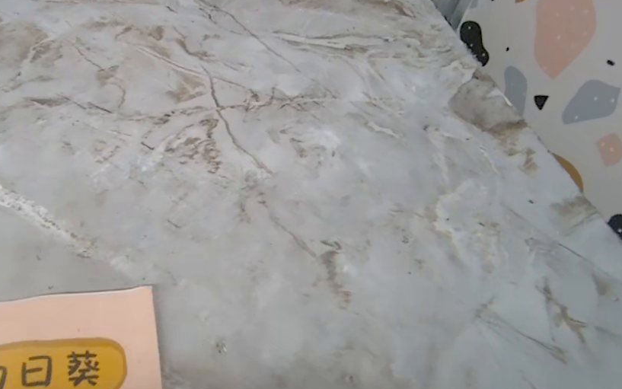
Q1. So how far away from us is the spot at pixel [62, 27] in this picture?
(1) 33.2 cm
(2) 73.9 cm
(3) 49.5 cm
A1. (1)

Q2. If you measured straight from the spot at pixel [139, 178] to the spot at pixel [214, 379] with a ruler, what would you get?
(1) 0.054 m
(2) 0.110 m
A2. (2)

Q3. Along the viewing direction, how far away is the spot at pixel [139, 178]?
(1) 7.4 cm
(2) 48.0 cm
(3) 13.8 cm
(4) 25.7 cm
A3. (4)

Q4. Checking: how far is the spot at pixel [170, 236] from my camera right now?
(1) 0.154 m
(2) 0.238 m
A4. (2)

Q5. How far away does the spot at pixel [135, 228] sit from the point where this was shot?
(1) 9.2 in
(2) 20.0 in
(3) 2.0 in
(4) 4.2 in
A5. (1)

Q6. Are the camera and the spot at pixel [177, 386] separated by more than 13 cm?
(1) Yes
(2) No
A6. (1)

